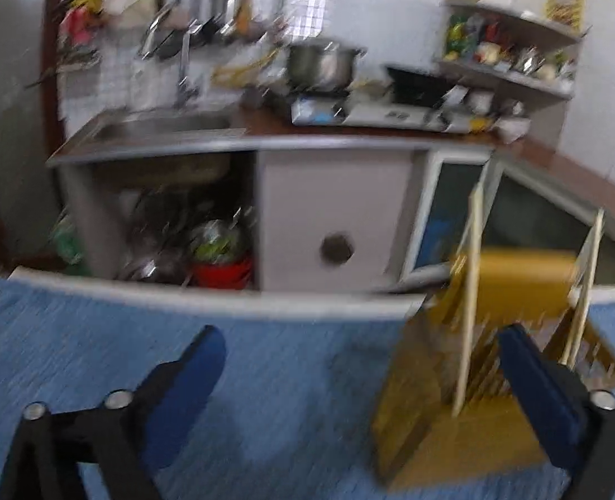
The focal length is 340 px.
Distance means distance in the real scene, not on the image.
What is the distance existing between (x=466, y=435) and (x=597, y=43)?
1.865 m

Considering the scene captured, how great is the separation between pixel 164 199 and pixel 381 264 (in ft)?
3.090

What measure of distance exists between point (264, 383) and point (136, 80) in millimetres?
1296

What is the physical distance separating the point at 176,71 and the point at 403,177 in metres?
0.989

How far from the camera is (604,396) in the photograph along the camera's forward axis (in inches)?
2.21

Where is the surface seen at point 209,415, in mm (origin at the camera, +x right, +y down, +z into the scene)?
(-87, 138, 260)

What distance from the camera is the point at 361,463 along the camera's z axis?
23.1cm

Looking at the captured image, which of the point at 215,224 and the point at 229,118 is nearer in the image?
the point at 229,118

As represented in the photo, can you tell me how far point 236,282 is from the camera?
1220 mm

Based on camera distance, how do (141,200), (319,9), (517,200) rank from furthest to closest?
(141,200) → (319,9) → (517,200)

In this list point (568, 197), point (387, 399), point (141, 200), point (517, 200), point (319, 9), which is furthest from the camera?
point (141, 200)

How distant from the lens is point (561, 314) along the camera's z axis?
20.6 centimetres

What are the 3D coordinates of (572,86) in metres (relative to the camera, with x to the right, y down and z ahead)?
(1.290, -0.815, 1.193)

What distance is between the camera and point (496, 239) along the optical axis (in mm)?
1263

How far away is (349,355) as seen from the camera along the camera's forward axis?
0.327 metres

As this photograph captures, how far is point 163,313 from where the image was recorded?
352 mm

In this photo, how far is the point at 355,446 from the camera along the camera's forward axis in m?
0.245

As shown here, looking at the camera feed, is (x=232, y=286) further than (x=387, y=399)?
Yes

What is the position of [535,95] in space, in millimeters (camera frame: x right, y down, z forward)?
(1196, -828, 1411)

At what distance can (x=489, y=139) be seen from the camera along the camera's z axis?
1.246 metres

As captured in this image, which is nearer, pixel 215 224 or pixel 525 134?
pixel 215 224

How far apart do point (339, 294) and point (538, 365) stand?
137.0 cm

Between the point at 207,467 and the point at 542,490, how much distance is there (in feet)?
0.897
